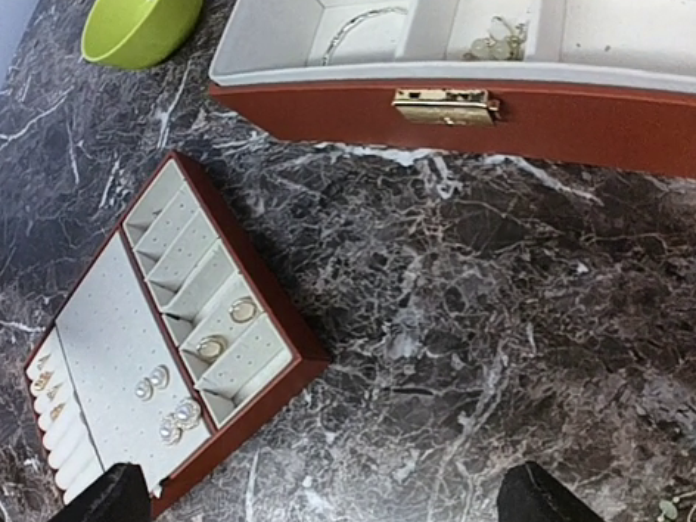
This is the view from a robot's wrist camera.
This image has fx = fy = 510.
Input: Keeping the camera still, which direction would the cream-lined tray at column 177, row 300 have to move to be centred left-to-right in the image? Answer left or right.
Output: right
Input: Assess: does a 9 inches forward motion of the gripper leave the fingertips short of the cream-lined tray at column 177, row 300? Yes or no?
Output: no
